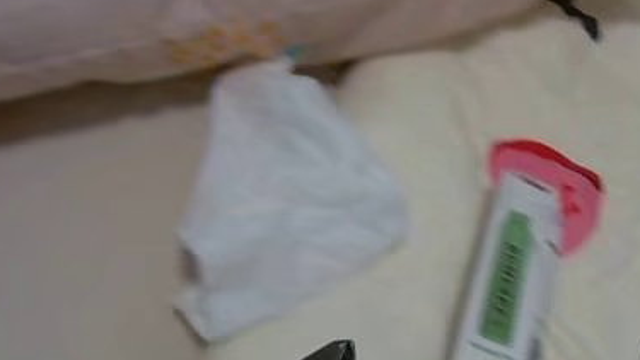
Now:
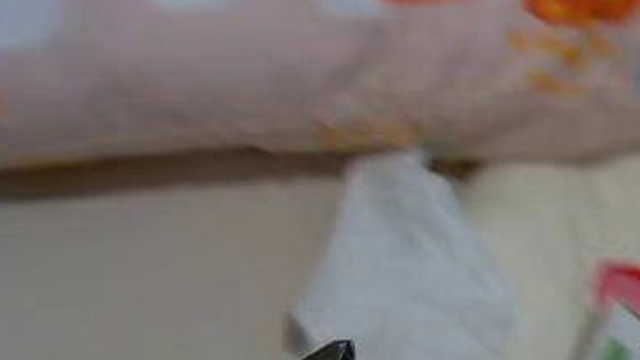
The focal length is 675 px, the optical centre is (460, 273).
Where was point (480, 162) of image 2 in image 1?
[352, 61]
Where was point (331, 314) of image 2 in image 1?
[219, 232]
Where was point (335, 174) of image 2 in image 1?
[202, 99]
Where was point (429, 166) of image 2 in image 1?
[297, 71]
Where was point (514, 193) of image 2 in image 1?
[391, 86]
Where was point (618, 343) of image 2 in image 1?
[517, 213]
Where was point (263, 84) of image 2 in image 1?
[91, 2]
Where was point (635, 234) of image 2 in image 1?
[521, 109]
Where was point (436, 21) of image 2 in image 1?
out of view
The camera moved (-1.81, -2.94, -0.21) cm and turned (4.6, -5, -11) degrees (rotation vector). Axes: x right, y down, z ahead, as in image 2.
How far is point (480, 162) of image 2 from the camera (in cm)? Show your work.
Same point in image 1: (352, 61)
Lens distortion: small
Without the rotation = (352, 61) rotated by (-4.6, 5, 11) degrees = (449, 110)
Disparity in y = 110 - 162 = -52 px
Pixels from centre = 110 - 273 = -163 px
Depth = (focal length × move down - pixels from centre × move ahead) / disparity = (675 × (-2.94) - (-163) × (-0.21)) / (-52) = (-1984.5 - 34.23) / (-52) = -2018.73 / (-52) = 38.8 cm
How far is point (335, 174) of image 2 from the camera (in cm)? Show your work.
Same point in image 1: (202, 99)
Lens distortion: small
Without the rotation = (202, 99) rotated by (-4.6, 5, 11) degrees = (302, 121)
Disparity in y = 121 - 174 = -53 px
Pixels from centre = 121 - 273 = -152 px
Depth = (focal length × move down - pixels from centre × move ahead) / disparity = (675 × (-2.94) - (-152) × (-0.21)) / (-53) = (-1984.5 - 31.92) / (-53) = -2016.42 / (-53) = 38.0 cm
